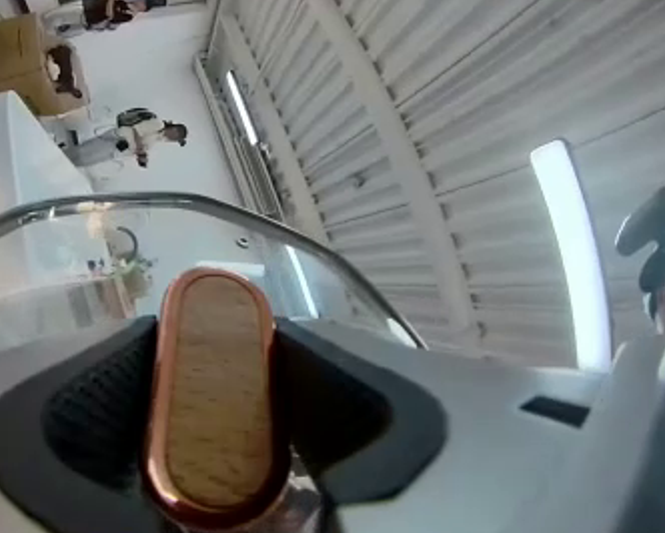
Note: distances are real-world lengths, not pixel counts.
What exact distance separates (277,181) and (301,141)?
0.872 m

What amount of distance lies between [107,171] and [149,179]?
65.8 cm

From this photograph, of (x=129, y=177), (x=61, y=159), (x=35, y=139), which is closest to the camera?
(x=35, y=139)

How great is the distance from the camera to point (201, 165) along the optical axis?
4116 mm

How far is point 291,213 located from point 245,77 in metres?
2.024

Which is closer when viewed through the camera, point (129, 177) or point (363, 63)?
point (363, 63)

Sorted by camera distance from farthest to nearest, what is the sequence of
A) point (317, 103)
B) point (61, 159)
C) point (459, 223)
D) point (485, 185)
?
point (317, 103) > point (459, 223) > point (485, 185) > point (61, 159)

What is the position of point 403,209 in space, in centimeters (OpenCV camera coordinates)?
(62.0, -46.6, 271.6)

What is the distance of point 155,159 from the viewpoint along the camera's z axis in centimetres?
376.4

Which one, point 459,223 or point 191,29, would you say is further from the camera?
point 191,29

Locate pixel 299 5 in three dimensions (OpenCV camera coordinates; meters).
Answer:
(-0.116, -2.334, 2.137)

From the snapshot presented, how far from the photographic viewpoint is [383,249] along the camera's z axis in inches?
125.01

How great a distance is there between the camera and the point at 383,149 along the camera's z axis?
2.570 m

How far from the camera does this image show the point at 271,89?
343.5 centimetres

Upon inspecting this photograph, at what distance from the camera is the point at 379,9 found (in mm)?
1825

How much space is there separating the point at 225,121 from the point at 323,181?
1.914 meters

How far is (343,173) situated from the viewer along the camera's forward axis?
10.282 ft

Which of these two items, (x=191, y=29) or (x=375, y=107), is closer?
(x=375, y=107)

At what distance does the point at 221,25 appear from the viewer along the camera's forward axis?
10.649ft

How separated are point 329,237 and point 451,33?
2641 mm

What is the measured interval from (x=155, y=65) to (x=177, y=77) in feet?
1.506

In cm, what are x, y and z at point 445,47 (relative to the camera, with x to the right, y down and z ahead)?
(83.3, -130.1, 168.7)

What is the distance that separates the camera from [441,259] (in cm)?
242.2
